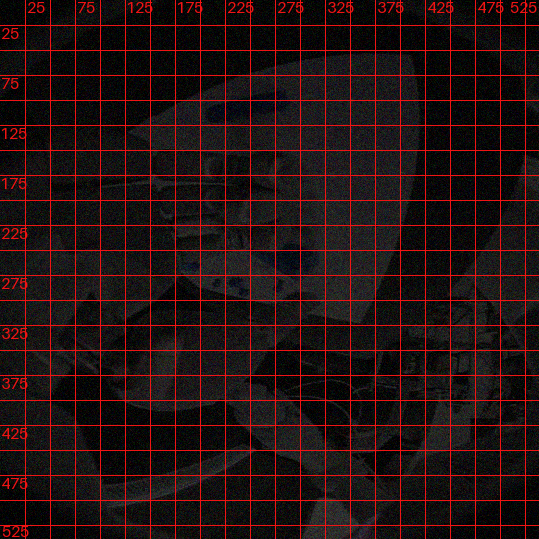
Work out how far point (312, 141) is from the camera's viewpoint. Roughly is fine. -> 9cm
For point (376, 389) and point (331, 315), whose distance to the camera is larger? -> Point (376, 389)
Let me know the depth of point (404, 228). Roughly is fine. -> 13cm
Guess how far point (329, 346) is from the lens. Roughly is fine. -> 55cm
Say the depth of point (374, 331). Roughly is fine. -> 32cm
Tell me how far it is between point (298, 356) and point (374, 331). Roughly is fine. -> 127cm
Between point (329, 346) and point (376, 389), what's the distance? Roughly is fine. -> 93cm
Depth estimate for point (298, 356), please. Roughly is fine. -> 139cm
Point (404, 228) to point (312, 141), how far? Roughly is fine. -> 10cm
